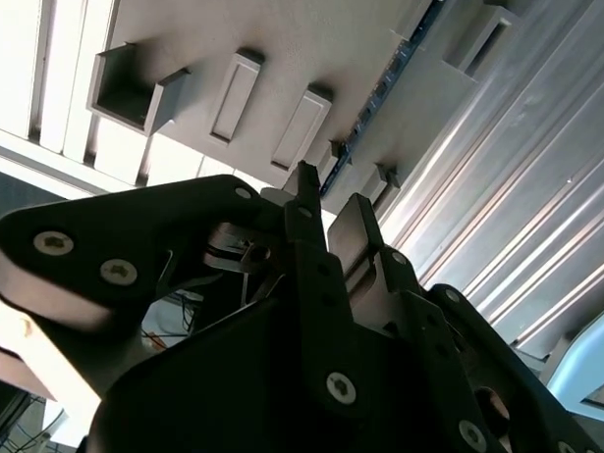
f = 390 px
[INFO] measured depth of the dark narrow strip at pixel (382,87): 22.5 cm
[INFO] point (122,92) distance to camera: 24.0 cm
[INFO] range offset point (445,176) behind point (195,352): 20.8 cm
[INFO] point (600,138)-point (169,232) closer to camera: point (169,232)
[INFO] point (68,79) depth (from camera): 25.5 cm
[INFO] the dark narrow strip at pixel (382,87) → point (192,29) length: 11.8 cm
